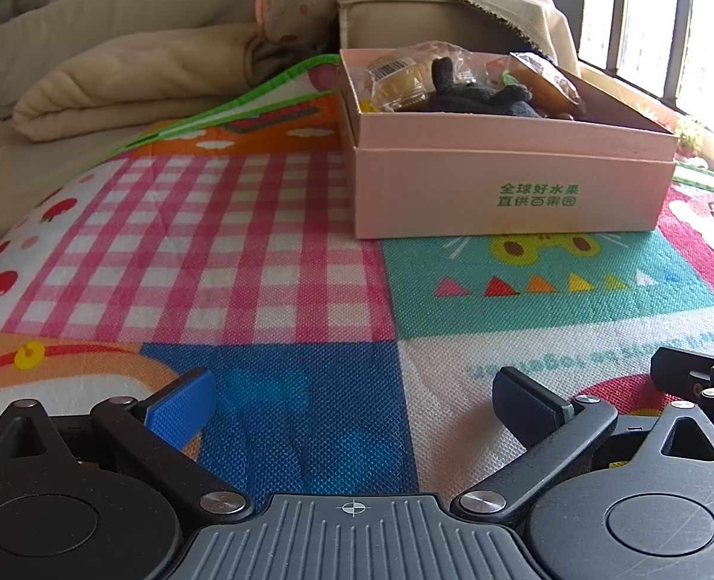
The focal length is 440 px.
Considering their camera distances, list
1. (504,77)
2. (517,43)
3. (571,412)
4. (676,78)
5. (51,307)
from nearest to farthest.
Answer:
(571,412)
(51,307)
(504,77)
(517,43)
(676,78)

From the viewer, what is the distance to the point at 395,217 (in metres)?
0.221

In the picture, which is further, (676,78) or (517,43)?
(676,78)

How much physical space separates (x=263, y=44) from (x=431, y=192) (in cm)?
47.6

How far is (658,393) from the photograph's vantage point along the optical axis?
0.145 metres

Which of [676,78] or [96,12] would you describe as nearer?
[96,12]

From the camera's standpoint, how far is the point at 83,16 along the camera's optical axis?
0.771 metres

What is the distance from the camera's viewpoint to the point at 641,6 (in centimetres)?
200.0

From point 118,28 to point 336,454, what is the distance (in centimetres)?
109.5

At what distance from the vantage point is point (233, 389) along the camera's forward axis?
156mm

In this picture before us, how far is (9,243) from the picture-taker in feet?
0.768

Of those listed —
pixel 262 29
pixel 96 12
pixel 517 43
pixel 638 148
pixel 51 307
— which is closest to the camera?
pixel 51 307

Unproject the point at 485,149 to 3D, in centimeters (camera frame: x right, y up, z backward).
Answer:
(6.3, 6.8, -20.0)

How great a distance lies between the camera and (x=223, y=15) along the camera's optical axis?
2.710 feet

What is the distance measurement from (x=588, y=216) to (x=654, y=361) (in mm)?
110

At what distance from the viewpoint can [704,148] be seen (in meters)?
1.689

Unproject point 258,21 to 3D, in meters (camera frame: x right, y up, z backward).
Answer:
(-0.128, 0.348, -0.487)

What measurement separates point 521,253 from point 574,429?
157 millimetres

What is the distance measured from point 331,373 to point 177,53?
0.583m

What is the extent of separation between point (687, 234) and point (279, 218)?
273mm

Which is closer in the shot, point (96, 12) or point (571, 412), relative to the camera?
point (571, 412)

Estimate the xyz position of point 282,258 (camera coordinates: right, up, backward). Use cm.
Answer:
(-3.7, 1.6, -21.8)

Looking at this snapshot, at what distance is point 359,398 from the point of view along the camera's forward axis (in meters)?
0.154
